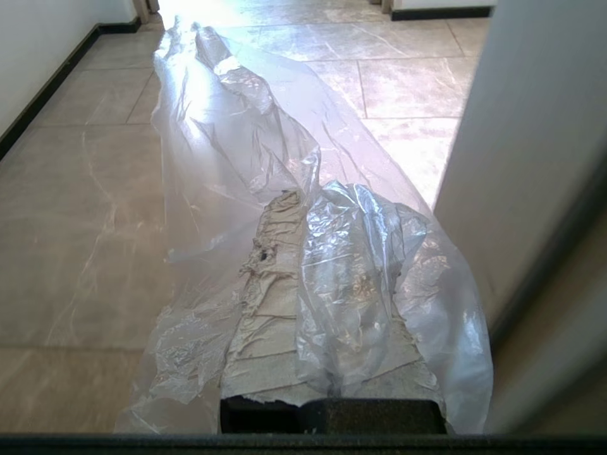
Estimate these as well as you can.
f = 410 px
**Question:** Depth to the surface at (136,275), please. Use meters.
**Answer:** Estimated at 0.936m.

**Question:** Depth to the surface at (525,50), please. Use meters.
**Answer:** Estimated at 0.285m.

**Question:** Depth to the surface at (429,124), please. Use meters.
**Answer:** Estimated at 1.333m.

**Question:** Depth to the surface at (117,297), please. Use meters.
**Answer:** Estimated at 0.895m.

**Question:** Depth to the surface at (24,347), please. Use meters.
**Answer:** Estimated at 0.811m.

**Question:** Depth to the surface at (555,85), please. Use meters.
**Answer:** Estimated at 0.249m.

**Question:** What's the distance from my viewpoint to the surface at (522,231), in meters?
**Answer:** It's about 0.284m away.

